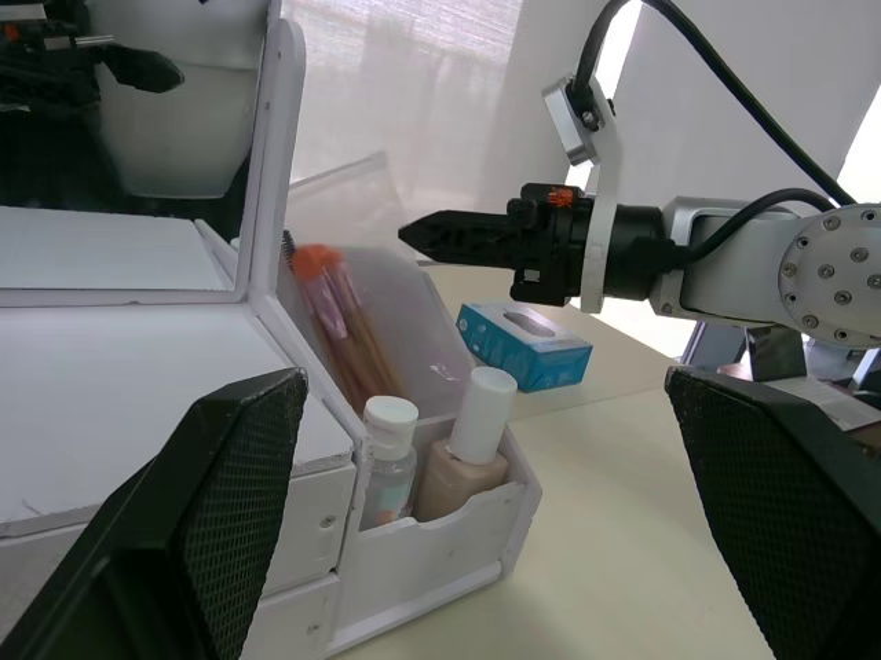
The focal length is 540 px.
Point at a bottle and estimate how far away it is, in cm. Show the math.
Location: (390, 415)
Opposite edges: (388, 522), (391, 396)
Size in pixels = √((391 - 388)² + (522 - 396)²) = 126 px
True size ≈ 5.7 cm
Distance = focal length × true size / size in pixels = 540 × 5.7 / 126 = 24.4 cm
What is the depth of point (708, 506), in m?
0.086
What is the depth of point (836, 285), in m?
0.218
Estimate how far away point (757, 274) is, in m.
0.243
